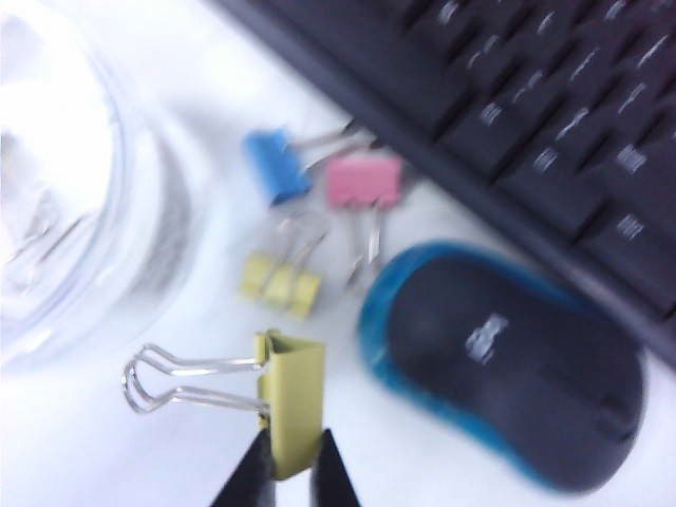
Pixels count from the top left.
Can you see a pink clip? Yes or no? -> Yes.
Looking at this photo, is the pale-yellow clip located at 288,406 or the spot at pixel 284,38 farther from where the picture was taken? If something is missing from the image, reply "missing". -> The spot at pixel 284,38.
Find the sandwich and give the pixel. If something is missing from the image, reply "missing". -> missing
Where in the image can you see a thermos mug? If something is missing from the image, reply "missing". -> missing
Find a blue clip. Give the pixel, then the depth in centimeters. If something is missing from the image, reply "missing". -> 274,164, 16.8 centimetres
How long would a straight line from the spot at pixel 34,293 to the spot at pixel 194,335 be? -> 5.5 centimetres.
